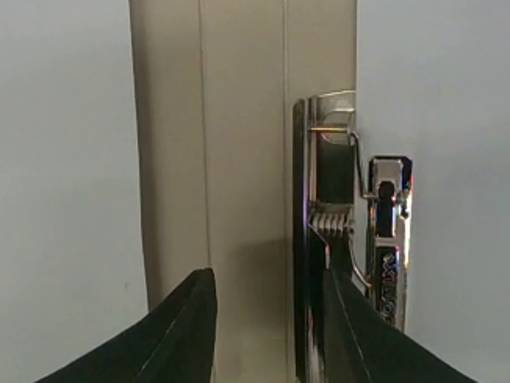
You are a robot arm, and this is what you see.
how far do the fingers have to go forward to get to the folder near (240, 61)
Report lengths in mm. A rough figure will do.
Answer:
44 mm
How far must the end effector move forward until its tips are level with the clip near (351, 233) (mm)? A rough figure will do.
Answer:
14 mm
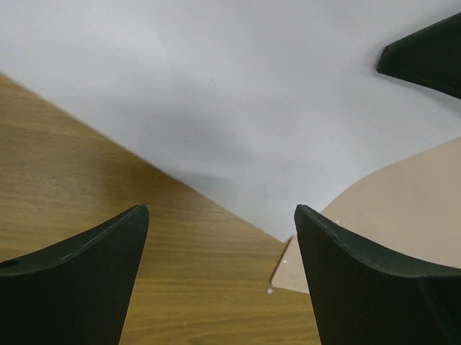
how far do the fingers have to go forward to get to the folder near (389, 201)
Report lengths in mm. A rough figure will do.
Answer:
60 mm
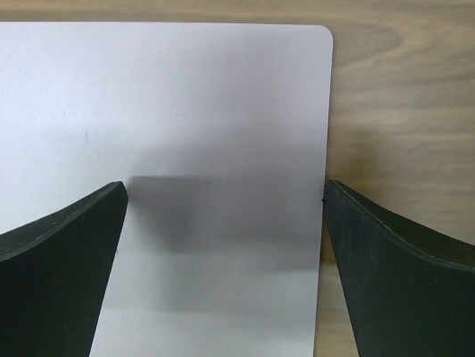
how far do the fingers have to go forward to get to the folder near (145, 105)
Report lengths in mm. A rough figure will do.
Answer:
36 mm
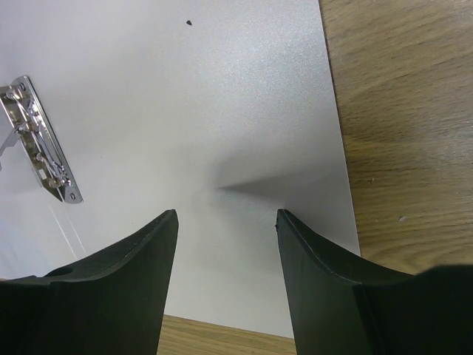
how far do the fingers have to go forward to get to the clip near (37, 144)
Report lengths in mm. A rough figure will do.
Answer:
86 mm
